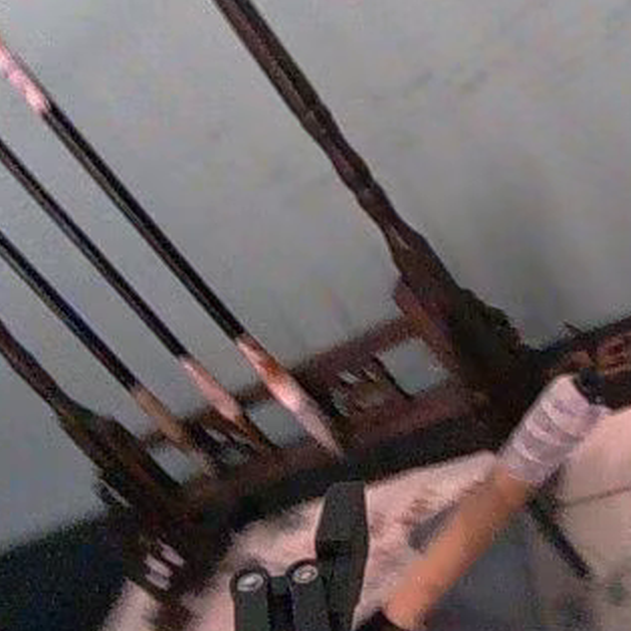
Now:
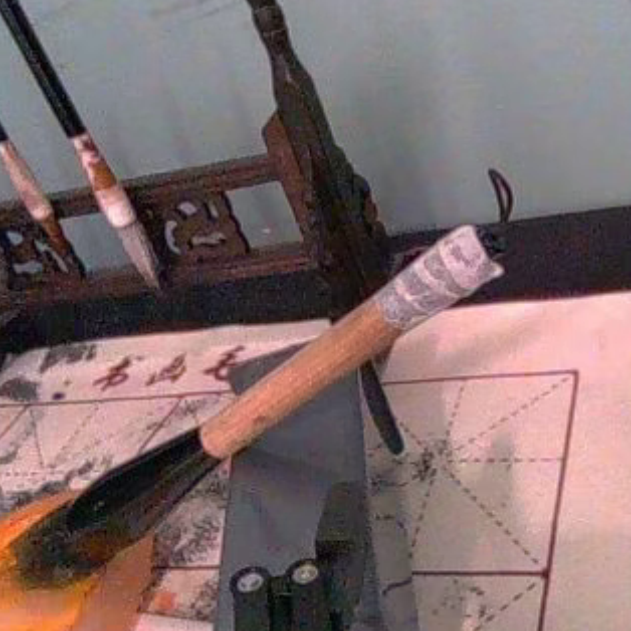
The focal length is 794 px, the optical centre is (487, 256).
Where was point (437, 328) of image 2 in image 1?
[605, 436]
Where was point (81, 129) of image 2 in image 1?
[242, 331]
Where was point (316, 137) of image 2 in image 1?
[440, 289]
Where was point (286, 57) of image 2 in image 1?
[395, 226]
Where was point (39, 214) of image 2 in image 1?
[229, 413]
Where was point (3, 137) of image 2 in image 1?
[184, 354]
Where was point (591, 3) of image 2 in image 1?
out of view
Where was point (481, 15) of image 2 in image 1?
[570, 122]
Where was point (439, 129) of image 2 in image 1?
[562, 236]
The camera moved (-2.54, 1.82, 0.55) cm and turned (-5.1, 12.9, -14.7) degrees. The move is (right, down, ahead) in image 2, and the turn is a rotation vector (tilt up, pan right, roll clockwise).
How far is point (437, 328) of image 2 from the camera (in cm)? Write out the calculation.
Same point in image 1: (605, 436)
Lens distortion: small
Without the rotation = (605, 436) rotated by (5.1, -12.9, 14.7) degrees = (387, 364)
Shift in x = 387 - 437 = -50 px
Pixels from centre = 387 - 487 = -100 px
Depth = (focal length · move right - pixels from centre · move ahead) / shift = (794 · (-2.54) - (-100) · 0.55) / (-50) = (-2016.76 - (-55)) / (-50) = -1961.76 / (-50) = 39.2 cm
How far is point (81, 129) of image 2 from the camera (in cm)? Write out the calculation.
Same point in image 1: (242, 331)
Lens distortion: small
Without the rotation = (242, 331) rotated by (5.1, -12.9, 14.7) degrees = (27, 169)
Shift in x = 27 - 81 = -54 px
Pixels from centre = 27 - 487 = -460 px
Depth = (focal length · move right - pixels from centre · move ahead) / shift = (794 · (-2.54) - (-460) · 0.55) / (-54) = (-2016.76 - (-253)) / (-54) = -1763.76 / (-54) = 32.7 cm
